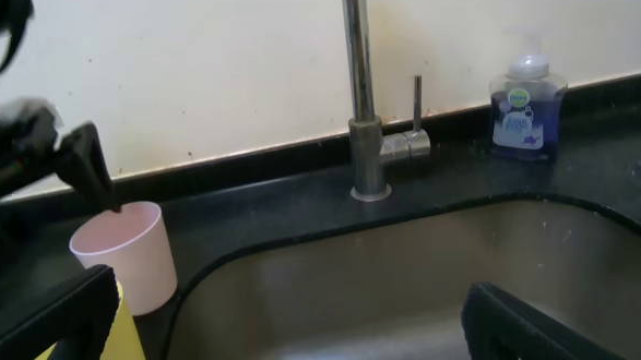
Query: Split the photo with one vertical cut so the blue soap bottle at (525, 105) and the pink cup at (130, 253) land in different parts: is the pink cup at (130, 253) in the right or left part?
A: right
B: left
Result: B
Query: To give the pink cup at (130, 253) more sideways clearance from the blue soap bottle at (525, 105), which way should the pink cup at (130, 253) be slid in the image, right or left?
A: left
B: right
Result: A
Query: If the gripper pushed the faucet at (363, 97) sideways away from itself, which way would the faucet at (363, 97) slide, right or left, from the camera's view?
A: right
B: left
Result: A
